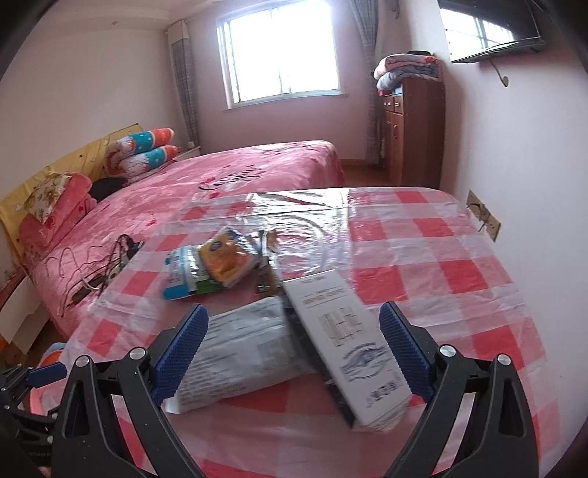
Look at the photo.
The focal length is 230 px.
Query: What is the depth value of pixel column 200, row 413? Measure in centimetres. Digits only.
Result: 13.8
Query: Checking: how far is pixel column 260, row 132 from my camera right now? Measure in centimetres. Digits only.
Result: 250.0
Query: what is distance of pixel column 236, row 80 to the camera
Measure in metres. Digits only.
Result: 2.257
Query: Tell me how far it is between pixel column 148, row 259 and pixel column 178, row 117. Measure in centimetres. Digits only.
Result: 304.5
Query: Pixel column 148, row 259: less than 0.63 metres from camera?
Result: yes
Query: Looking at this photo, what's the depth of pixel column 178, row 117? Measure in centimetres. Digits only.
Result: 244.4
